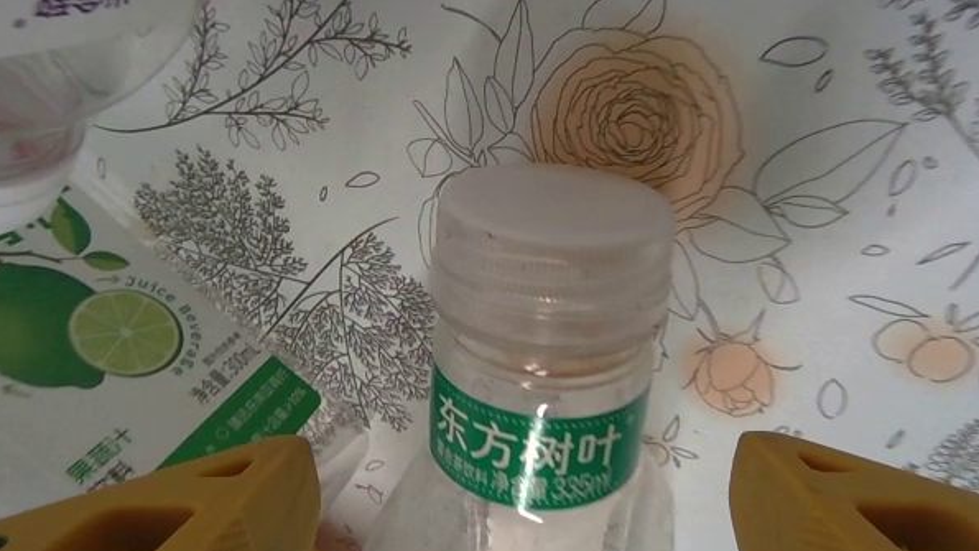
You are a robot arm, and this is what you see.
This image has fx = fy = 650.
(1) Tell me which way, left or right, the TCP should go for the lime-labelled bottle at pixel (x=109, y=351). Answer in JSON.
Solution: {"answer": "left"}
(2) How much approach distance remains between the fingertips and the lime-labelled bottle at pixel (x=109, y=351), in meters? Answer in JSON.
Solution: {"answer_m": 0.045}
